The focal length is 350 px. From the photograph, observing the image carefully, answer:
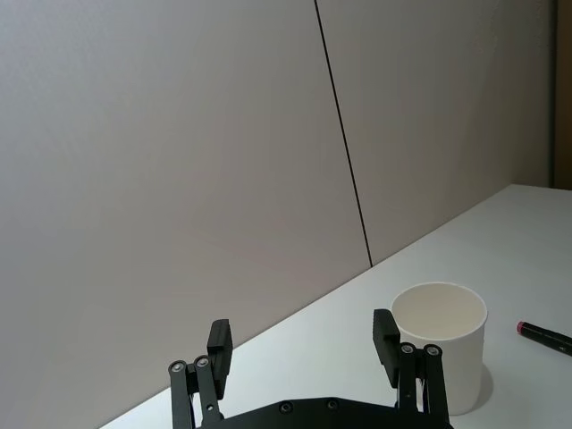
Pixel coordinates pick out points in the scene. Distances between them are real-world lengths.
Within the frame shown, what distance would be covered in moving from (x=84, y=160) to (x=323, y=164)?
12.77 inches

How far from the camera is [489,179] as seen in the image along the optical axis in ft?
2.488

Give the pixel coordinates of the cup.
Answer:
(447, 353)

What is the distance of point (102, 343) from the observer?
0.439m

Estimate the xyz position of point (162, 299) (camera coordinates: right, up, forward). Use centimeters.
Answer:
(-16.7, -12.0, 46.7)

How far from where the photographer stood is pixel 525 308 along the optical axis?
1.488 ft

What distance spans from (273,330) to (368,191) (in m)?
0.276

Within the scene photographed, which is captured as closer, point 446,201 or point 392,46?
point 392,46

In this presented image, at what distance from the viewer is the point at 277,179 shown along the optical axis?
516mm

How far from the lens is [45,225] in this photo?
38.6 centimetres

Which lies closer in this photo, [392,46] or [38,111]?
[38,111]

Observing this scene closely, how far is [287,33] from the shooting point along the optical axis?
1.578 feet

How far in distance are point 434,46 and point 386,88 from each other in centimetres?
12.8

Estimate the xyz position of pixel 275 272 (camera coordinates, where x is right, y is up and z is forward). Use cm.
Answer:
(-1.8, -9.7, 54.4)

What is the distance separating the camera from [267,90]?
484 millimetres

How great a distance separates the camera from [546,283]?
1.597 ft

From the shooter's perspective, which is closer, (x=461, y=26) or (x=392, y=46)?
(x=392, y=46)

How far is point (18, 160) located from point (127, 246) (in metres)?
0.145
